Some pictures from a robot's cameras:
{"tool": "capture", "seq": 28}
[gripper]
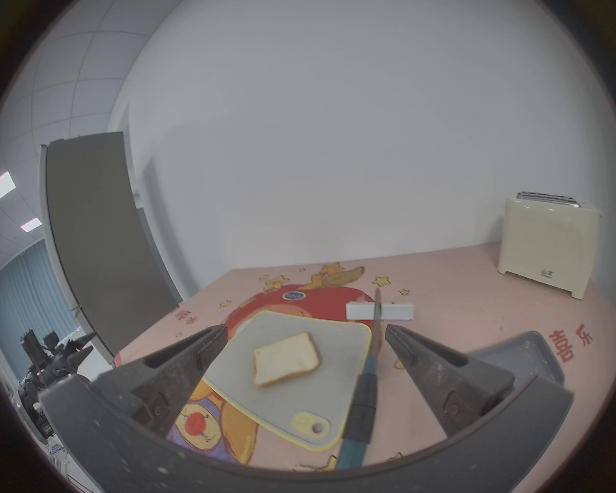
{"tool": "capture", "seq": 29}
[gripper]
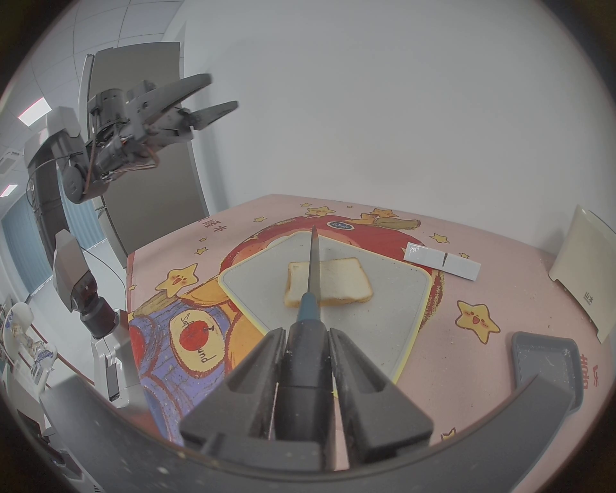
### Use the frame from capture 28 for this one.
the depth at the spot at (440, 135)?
0.300 meters

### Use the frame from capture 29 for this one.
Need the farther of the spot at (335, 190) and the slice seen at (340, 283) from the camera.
the spot at (335, 190)

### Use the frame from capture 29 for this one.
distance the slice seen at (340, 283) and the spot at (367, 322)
0.056 meters

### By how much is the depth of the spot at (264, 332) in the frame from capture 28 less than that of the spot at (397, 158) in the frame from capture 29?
0.072 meters

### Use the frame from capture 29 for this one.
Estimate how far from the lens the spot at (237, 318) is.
0.175 meters

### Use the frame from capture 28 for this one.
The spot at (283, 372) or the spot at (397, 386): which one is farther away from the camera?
the spot at (283, 372)

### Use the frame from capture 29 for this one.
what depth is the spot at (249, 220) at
0.445 meters

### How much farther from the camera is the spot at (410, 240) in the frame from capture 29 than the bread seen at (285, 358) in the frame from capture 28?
0.065 meters

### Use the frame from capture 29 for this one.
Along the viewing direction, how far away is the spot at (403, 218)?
0.383 meters

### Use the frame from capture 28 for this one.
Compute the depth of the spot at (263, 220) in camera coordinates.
0.580 meters

